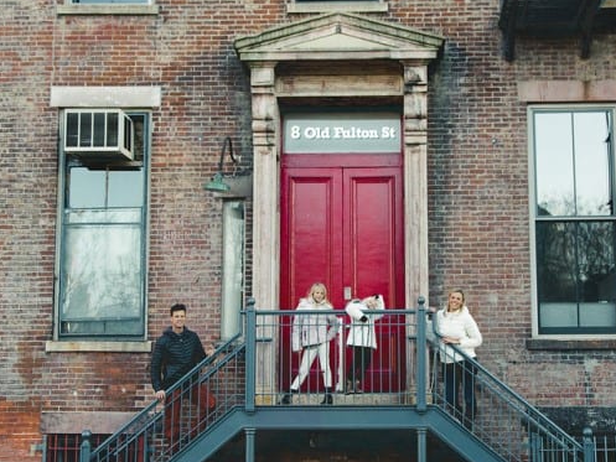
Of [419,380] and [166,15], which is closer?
[419,380]

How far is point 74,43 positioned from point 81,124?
1.14 meters

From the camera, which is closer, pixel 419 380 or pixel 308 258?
pixel 419 380

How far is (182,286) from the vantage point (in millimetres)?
11660

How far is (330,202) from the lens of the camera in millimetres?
11873

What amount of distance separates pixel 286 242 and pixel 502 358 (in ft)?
9.82

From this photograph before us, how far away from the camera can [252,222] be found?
459 inches

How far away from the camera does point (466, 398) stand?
10.6 metres

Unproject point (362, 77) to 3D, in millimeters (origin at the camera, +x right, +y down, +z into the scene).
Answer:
(677, -1899, 11805)

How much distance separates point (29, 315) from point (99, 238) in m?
1.25

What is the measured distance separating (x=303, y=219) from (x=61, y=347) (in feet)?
10.8

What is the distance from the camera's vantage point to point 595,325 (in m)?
11.3

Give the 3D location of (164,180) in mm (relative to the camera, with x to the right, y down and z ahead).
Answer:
(-1772, -625, 11922)

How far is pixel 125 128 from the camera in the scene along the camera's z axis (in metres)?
11.9

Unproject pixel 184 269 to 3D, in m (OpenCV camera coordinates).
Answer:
(-1.51, 0.47, 11.69)

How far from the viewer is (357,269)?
11663 millimetres

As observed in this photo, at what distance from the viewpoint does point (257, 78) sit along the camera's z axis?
38.4ft

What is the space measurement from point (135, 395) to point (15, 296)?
1941 millimetres

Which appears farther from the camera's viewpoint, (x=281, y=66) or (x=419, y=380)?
(x=281, y=66)

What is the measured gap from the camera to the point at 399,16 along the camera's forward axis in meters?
12.0

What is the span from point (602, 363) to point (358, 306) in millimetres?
3029
